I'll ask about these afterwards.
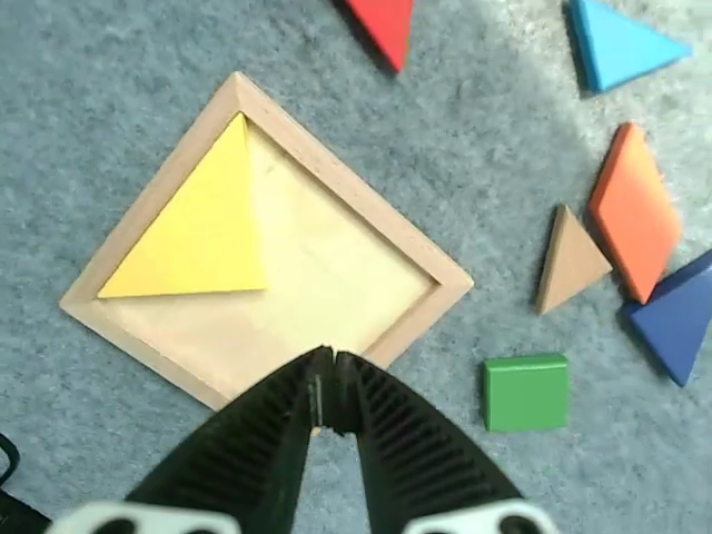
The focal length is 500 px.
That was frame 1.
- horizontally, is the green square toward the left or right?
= right
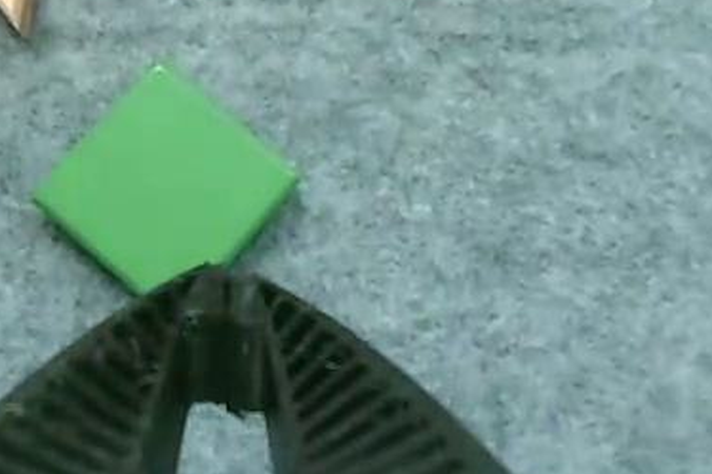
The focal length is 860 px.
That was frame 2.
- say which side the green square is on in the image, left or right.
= left
